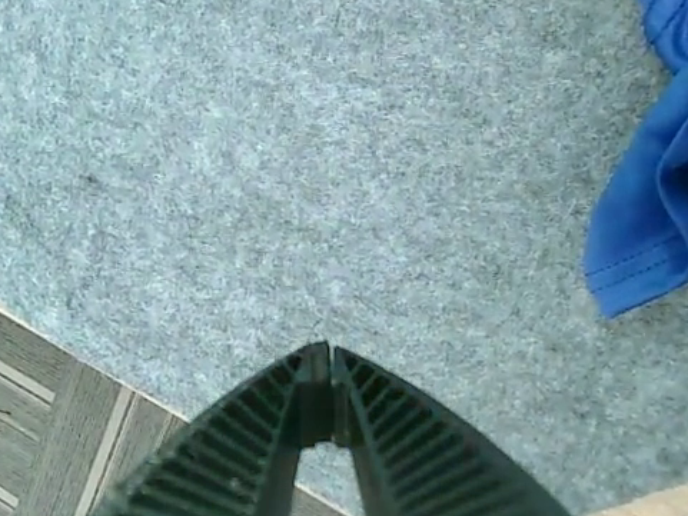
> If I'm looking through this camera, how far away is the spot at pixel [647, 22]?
Roughly 0.201 m.
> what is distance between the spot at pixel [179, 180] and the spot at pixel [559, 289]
Roughly 0.156 m.
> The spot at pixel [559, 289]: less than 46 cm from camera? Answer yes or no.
Yes.
